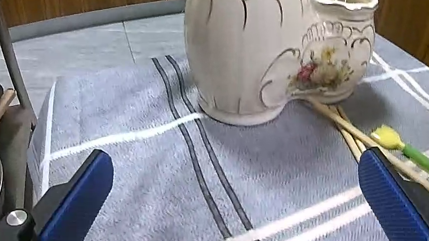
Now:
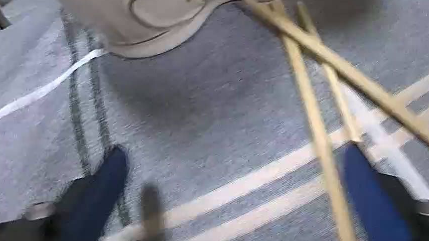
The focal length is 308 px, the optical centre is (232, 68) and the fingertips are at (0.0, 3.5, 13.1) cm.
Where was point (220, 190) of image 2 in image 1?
[311, 208]
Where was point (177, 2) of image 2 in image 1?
[281, 92]
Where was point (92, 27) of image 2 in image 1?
[206, 96]
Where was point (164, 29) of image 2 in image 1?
[266, 108]
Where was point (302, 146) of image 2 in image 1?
[355, 186]
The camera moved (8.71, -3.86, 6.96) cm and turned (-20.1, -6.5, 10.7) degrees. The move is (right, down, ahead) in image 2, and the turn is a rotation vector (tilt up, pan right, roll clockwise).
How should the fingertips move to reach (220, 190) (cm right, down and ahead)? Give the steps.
In image 1: (311, 208)
Lens distortion: too large to triangulate
Estimated depth ≈ 12.0 cm
Right of the camera ≈ -0.5 cm
Down from the camera ≈ 5.1 cm
From the fingertips = (right, down, depth) − fingertips = (-0.5, 5.1, 12.0) − (0.0, 3.5, 13.1) = (-0.5, 1.6, -1.1) cm
Between the fingers? maybe
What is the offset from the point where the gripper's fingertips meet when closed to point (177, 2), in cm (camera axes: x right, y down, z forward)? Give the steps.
In image 1: (281, 92)
Lens distortion: small
Corrected for the turn = (281, 92) rotated by (20.1, 6.5, -10.7) degrees = (314, -32)
Shift in x = 314 − 177 = 137 px
Pixels from centre = 314 − 232 = 82 px
Depth = (focal length × move right − pixels from centre × move ahead) / shift = (308 × 8.71 − 82 × 6.96) / 137 = (2682.68 − 570.72) / 137 = 2111.96 / 137 = 15.4 cm
Right of the camera = (x − centre x) × depth / focal length = (177 − 232) × 15.4 / 308 = -2.8 cm
Down from the camera = (y − centre y) × depth / focal length = (2 − 68) × 15.4 / 308 = -3.3 cm
From the fingertips = (right, down, depth) − fingertips = (-2.8, -3.3, 15.4) − (0.0, 3.5, 13.1) = (-2.8, -6.8, 2.3) cm
Between the fingers? no
